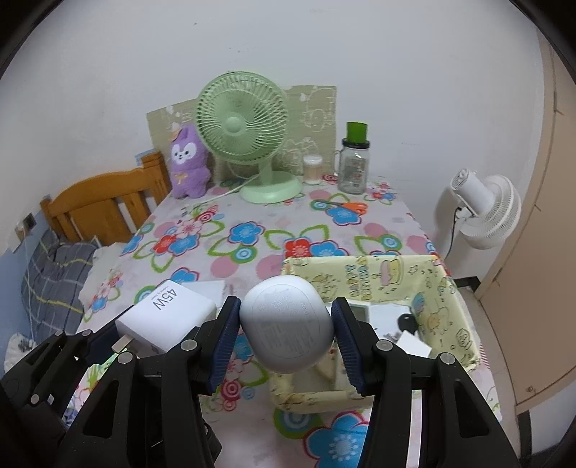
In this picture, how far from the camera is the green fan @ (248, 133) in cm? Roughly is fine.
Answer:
40
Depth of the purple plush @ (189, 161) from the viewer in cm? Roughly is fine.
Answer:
56
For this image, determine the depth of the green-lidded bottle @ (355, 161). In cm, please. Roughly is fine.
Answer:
51
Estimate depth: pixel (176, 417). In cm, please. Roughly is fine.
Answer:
4
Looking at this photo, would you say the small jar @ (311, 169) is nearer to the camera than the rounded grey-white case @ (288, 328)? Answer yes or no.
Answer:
no
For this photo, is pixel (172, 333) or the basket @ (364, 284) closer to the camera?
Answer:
pixel (172, 333)
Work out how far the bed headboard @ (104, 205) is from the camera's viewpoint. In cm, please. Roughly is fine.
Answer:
70
